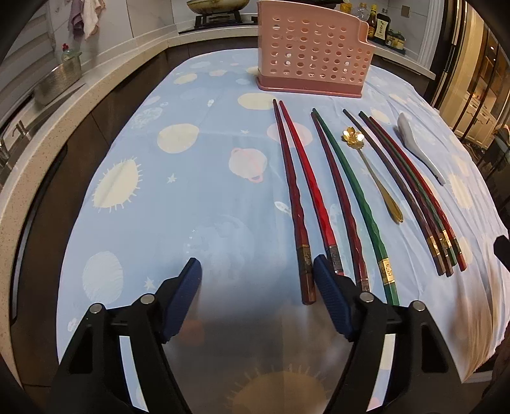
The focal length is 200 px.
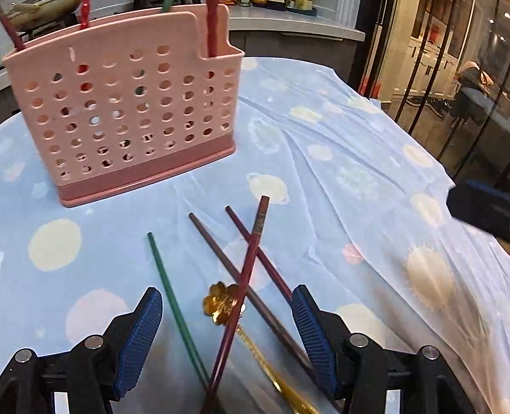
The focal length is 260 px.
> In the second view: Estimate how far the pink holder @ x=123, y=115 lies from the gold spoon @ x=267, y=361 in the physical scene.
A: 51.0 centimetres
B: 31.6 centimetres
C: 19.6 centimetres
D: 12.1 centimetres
C: 19.6 centimetres
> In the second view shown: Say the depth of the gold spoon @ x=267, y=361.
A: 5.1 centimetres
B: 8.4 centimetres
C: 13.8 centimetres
C: 13.8 centimetres
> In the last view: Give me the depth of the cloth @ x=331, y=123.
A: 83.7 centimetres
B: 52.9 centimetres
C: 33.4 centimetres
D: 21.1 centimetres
C: 33.4 centimetres
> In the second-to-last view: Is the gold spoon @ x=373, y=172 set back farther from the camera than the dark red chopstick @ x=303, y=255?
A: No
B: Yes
B: Yes
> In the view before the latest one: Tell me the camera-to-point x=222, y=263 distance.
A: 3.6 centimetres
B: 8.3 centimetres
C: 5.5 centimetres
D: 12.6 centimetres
D: 12.6 centimetres
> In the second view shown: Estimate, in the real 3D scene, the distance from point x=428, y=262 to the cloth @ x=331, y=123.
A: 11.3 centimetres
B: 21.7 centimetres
B: 21.7 centimetres
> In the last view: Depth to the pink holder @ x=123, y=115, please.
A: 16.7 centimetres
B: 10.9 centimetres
A: 16.7 centimetres
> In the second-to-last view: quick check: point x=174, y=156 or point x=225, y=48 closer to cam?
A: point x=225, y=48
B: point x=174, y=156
B: point x=174, y=156
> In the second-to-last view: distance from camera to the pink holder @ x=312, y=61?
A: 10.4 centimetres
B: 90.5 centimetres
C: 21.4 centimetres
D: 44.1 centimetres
C: 21.4 centimetres
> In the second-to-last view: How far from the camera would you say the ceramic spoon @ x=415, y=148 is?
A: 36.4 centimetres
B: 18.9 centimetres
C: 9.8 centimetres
B: 18.9 centimetres
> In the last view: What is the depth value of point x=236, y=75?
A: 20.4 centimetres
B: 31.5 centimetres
A: 20.4 centimetres
